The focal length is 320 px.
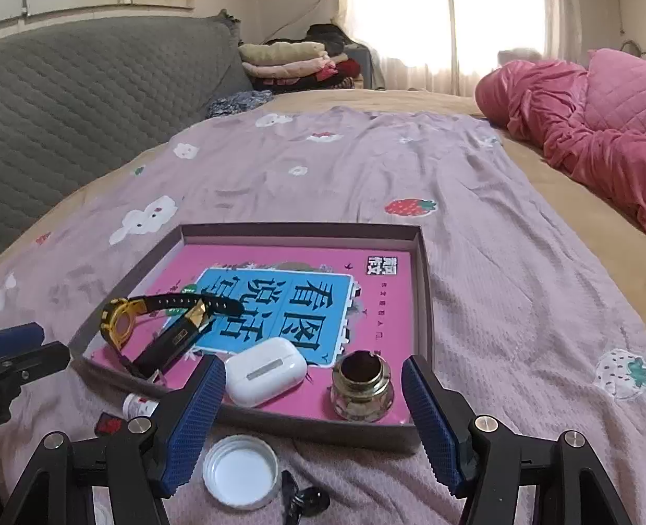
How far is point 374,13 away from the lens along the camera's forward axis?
2.096 m

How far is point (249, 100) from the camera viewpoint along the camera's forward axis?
1.387 metres

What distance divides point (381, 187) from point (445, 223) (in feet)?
0.477

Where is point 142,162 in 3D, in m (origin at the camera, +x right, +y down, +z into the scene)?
(-0.506, -0.288, 0.777)

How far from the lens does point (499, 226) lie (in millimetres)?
383

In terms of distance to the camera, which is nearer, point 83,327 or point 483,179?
point 83,327

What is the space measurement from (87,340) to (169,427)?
0.839 ft

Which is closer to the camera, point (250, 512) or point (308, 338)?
point (250, 512)

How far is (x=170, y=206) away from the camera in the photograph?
1.697 feet

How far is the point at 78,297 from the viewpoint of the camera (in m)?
0.332

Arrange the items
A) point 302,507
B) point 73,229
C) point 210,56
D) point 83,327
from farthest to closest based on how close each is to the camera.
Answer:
point 210,56 → point 73,229 → point 83,327 → point 302,507

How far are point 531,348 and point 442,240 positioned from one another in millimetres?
171

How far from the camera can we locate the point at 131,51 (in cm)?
83.5

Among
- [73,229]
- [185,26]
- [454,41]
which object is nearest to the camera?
[73,229]

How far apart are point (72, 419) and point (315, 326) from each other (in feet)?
0.772

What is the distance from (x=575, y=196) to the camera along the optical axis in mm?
480

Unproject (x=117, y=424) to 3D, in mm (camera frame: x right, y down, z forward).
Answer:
(-163, 127, 193)

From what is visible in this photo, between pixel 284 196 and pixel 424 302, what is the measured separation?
12.36 inches

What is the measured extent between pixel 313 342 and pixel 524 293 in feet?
0.706

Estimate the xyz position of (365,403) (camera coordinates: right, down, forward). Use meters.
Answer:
(0.026, 0.085, 0.181)

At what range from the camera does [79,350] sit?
0.752 feet

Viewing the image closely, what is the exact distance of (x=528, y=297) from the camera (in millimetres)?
271

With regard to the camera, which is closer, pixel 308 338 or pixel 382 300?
pixel 308 338
